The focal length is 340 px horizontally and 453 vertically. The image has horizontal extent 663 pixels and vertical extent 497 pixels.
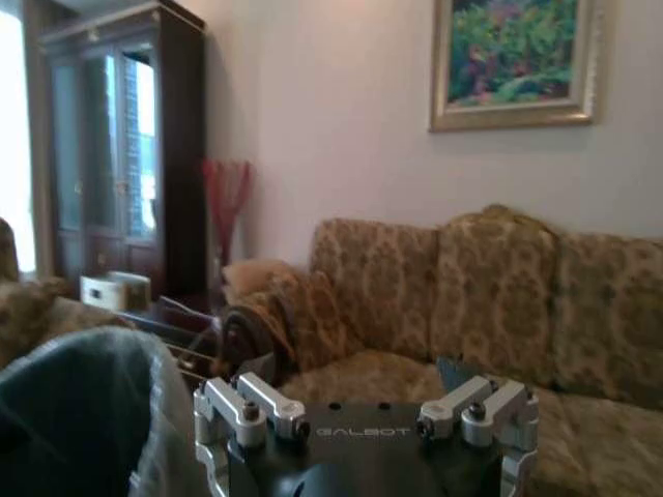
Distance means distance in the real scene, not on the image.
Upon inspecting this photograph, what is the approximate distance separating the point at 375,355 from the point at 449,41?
1394 millimetres

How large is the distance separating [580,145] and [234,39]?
2.385 metres

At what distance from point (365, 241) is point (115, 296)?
5.276 feet

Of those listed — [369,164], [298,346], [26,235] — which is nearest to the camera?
[298,346]

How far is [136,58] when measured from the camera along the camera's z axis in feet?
8.345

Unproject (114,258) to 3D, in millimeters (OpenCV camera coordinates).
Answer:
(-1804, 27, 2745)

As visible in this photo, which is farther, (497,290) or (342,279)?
(342,279)

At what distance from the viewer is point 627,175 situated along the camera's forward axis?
63.90 inches

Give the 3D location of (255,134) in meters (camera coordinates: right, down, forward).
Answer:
(-0.606, -0.691, 2.581)

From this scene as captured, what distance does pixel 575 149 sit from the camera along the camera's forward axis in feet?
5.621

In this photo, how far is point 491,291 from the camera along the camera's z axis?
63.42 inches

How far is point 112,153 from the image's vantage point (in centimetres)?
268.1

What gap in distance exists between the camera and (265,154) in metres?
2.551

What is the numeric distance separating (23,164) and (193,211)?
67.73 inches

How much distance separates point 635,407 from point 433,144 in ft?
4.336

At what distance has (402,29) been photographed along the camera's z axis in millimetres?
2059

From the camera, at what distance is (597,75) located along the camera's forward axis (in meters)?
1.652

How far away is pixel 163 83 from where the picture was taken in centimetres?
240.7

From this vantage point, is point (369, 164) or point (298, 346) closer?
point (298, 346)

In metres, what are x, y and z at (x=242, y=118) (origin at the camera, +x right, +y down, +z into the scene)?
(-0.715, -0.795, 2.628)

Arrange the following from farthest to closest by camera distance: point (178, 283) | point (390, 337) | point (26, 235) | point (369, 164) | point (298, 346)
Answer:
point (26, 235) → point (178, 283) → point (369, 164) → point (390, 337) → point (298, 346)

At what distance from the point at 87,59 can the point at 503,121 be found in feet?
10.560

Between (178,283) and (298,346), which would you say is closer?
(298,346)
